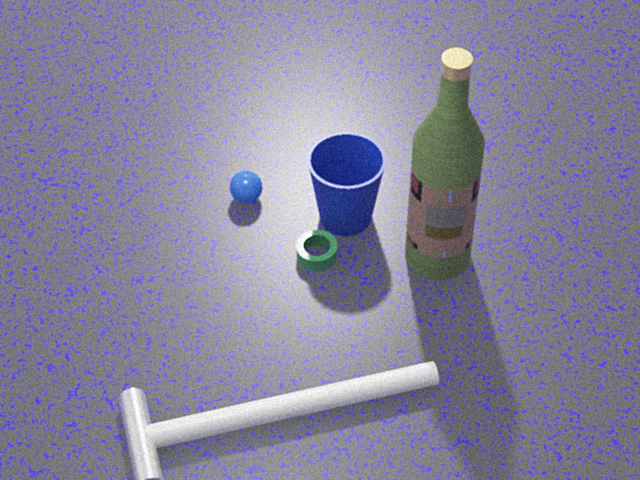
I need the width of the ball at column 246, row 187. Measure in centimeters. 4 centimetres
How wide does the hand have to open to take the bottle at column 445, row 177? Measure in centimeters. 7 centimetres
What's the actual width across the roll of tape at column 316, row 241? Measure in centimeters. 5 centimetres
